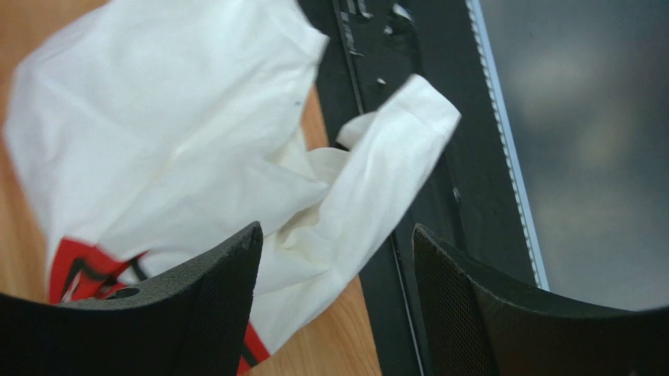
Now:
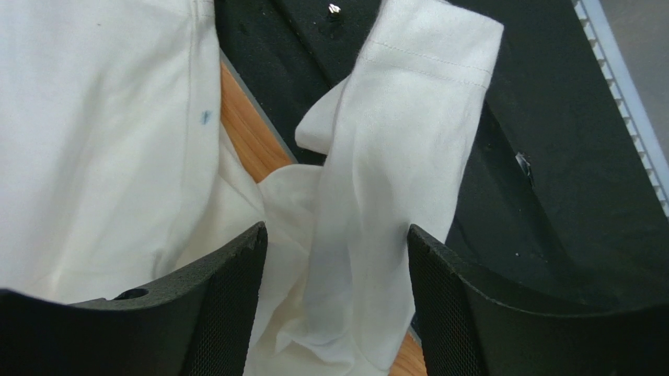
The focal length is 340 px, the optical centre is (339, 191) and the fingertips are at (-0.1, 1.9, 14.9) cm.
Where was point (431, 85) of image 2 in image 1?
[421, 126]
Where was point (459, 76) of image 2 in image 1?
[434, 127]
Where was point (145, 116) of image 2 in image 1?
[267, 91]
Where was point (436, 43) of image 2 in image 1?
[428, 106]
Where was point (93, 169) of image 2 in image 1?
[229, 104]
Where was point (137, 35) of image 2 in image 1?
[283, 53]
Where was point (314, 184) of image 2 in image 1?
[339, 162]
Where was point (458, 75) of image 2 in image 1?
[434, 127]
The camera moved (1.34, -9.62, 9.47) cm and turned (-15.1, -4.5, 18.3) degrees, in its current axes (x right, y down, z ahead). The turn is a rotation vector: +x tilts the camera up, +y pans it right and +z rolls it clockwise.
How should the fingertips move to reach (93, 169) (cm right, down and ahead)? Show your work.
In image 1: (229, 104)
Lens distortion: small
With the camera's turn undone = (229, 104) rotated by (15.1, 4.5, -18.3) degrees = (211, 44)
Shift in y = 44 - 169 = -125 px
Pixels from centre = 44 - 191 = -147 px
Depth = (focal length · move down - pixels from centre · move ahead) / shift = (340 · (-9.62) - (-147) · 9.47) / (-125) = (-3270.8 - (-1392.09)) / (-125) = -1878.71 / (-125) = 15.0 cm
Right of the camera = (x - centre x) · depth / focal length = (93 - 339) · 15.0 / 340 = -10.9 cm
Down from the camera = (y - centre y) · depth / focal length = (169 - 191) · 15.0 / 340 = -1.0 cm
From the fingertips = (right, down, depth) - fingertips = (-10.9, -1.0, 15.0) - (-0.1, 1.9, 14.9) = (-10.8, -2.9, 0.1) cm
Would the fingertips close on that exact spot? no
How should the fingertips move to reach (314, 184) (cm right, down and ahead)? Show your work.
In image 1: (339, 162)
Lens distortion: small
With the camera's turn undone = (339, 162) rotated by (15.1, 4.5, -18.3) degrees = (342, 66)
Shift in y = 66 - 184 = -118 px
Pixels from centre = 66 - 191 = -125 px
Depth = (focal length · move down - pixels from centre · move ahead) / shift = (340 · (-9.62) - (-125) · 9.47) / (-118) = (-3270.8 - (-1183.75)) / (-118) = -2087.05 / (-118) = 17.7 cm
Right of the camera = (x - centre x) · depth / focal length = (314 - 339) · 17.7 / 340 = -1.3 cm
Down from the camera = (y - centre y) · depth / focal length = (184 - 191) · 17.7 / 340 = -0.4 cm
From the fingertips = (right, down, depth) - fingertips = (-1.3, -0.4, 17.7) - (-0.1, 1.9, 14.9) = (-1.2, -2.3, 2.8) cm
Would the fingertips close on that exact spot? no
